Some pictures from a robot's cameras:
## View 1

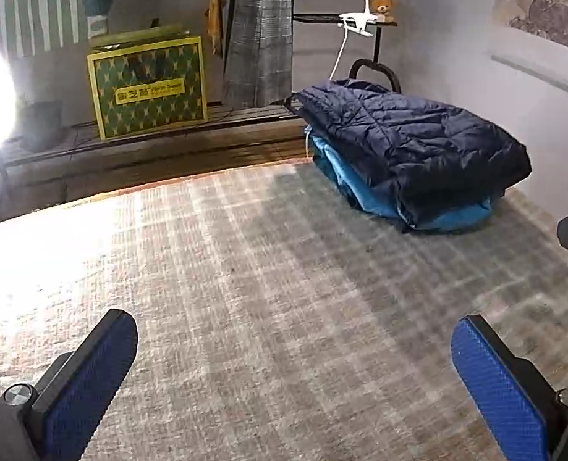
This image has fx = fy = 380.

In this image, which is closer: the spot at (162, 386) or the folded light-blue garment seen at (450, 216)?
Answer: spot at (162, 386)
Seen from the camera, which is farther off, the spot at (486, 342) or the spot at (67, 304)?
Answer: spot at (67, 304)
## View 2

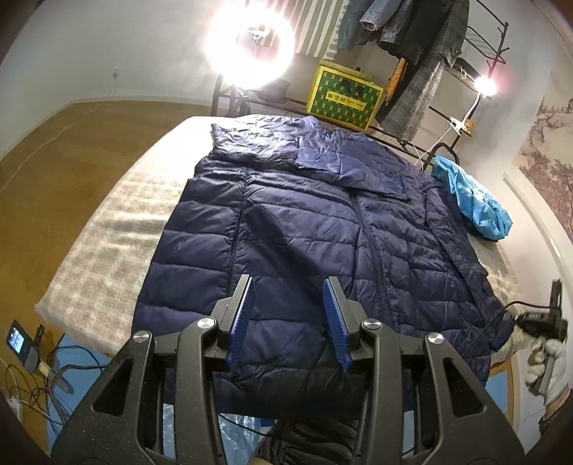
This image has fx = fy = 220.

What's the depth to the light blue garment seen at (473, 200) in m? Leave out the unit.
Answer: 0.475
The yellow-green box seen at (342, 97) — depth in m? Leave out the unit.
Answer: 0.913
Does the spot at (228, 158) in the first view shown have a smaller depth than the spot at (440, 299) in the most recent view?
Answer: no
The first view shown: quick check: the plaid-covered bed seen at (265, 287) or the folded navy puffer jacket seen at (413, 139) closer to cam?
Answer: plaid-covered bed
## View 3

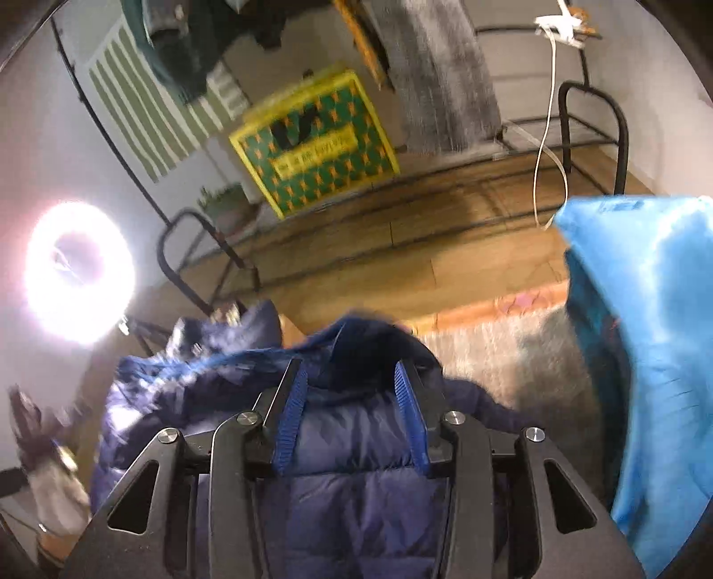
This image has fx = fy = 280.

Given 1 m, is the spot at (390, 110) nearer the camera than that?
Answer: yes
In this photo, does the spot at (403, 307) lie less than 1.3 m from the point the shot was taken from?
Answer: yes
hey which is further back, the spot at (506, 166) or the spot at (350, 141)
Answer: spot at (506, 166)
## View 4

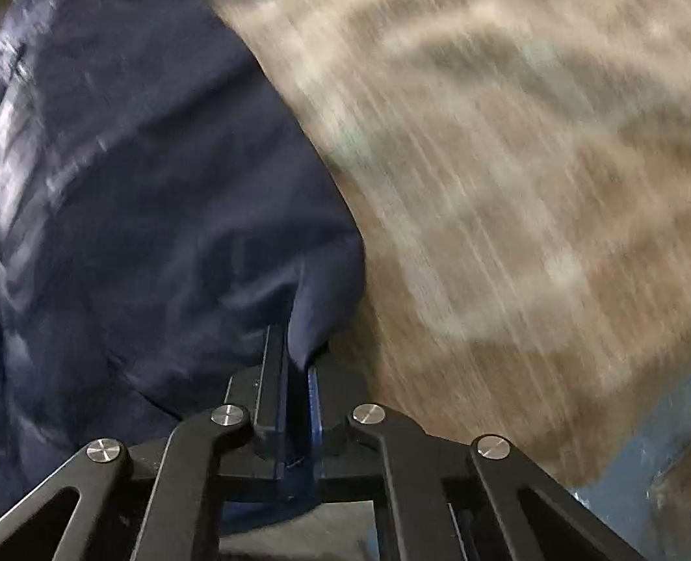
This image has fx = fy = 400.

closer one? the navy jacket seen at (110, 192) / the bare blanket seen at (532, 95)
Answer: bare blanket
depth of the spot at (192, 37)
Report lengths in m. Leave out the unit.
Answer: 0.186
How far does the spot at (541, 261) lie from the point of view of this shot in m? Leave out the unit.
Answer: 0.119
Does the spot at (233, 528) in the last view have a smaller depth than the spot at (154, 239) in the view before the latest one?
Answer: yes
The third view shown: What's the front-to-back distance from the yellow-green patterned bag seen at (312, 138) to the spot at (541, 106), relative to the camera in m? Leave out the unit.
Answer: 0.119
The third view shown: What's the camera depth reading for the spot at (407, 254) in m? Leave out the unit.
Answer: 0.744
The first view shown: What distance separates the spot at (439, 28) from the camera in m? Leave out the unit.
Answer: 1.343
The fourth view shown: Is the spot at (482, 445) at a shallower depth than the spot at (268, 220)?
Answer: yes
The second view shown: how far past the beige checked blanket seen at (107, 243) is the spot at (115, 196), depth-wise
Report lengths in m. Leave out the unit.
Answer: 0.060
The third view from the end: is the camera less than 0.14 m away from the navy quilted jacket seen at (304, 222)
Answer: no
